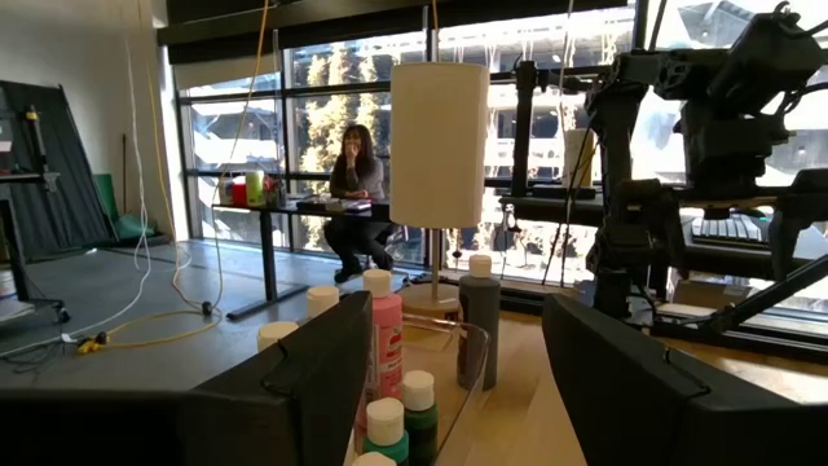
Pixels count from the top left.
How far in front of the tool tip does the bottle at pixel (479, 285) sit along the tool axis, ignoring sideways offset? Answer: 34.0 cm.
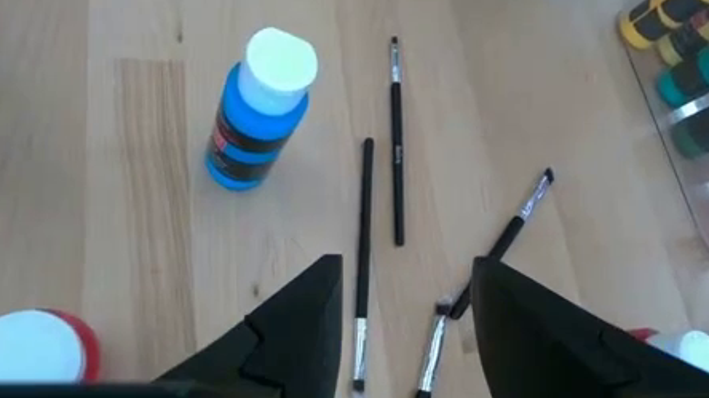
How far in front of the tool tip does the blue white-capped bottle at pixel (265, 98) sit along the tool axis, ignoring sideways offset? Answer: 9.6 cm.
